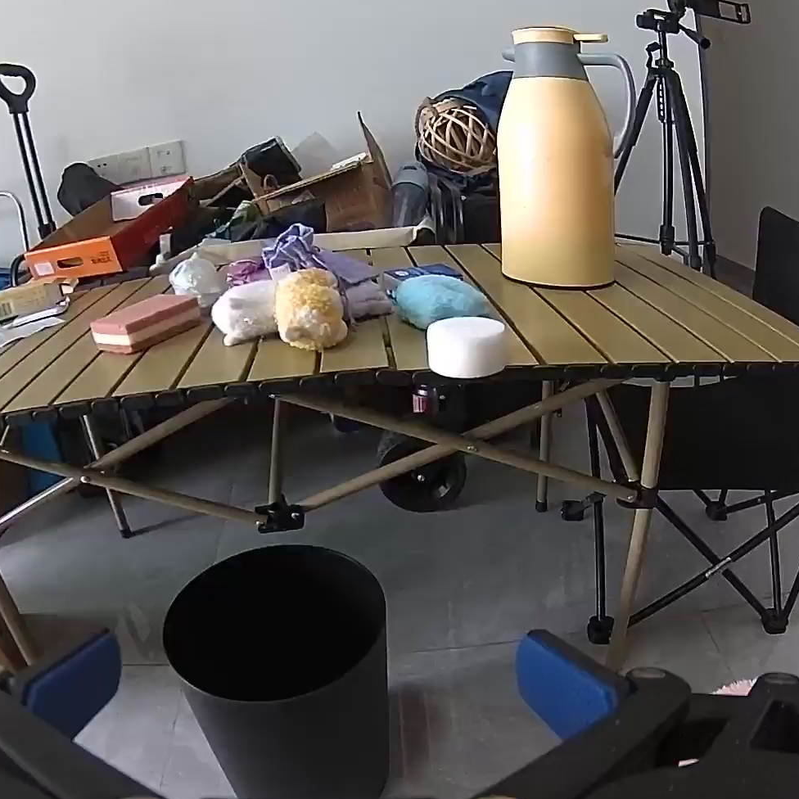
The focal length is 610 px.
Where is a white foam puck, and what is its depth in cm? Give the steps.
Pixel: (467, 349)
Endpoints: (427, 347), (506, 347)
Span in the image = 506 - 427 = 79 px
Physical span ≈ 6.0 cm
Distance from the camera = focal length * physical span / span in the image = 610 * 6.0 / 79 = 46.3 cm
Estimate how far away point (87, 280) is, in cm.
104.6
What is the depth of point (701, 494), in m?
1.057
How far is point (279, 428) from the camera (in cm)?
72.9
